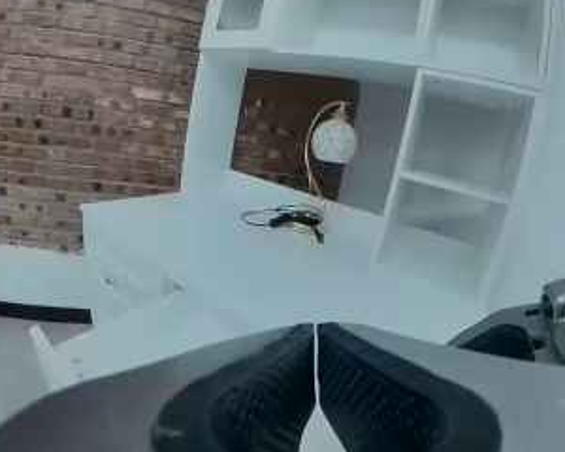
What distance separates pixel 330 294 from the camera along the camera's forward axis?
1.856 feet

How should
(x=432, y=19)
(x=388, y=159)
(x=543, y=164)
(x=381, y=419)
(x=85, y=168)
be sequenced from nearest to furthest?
1. (x=381, y=419)
2. (x=432, y=19)
3. (x=543, y=164)
4. (x=85, y=168)
5. (x=388, y=159)

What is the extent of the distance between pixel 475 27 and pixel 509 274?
0.761 metres

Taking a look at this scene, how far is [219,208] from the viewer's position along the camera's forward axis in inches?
36.70

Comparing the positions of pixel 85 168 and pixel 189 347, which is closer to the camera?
pixel 189 347

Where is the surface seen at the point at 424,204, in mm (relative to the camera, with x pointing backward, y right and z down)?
(-922, 497, -68)

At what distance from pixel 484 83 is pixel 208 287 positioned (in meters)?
0.707

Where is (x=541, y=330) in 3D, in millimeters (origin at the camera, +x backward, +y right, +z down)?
(-162, 191, 86)

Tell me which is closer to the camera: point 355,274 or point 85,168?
point 355,274

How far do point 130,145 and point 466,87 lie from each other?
3.992ft

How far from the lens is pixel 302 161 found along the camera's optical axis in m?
1.419

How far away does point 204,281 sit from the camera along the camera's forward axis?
1.754 feet

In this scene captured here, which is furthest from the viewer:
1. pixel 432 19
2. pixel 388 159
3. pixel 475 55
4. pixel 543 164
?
pixel 388 159

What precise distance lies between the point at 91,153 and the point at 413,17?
1.315 meters

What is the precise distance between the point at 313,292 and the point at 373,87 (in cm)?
124.2

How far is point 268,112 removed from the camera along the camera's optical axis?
1.254m

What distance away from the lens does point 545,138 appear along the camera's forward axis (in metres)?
0.571

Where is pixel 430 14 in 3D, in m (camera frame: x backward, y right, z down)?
(-0.496, 0.338, -0.488)

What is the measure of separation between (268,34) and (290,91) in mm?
573

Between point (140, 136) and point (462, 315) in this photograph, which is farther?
point (140, 136)

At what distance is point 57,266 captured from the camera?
117.5cm

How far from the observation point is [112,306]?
722 millimetres

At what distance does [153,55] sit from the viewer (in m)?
0.994
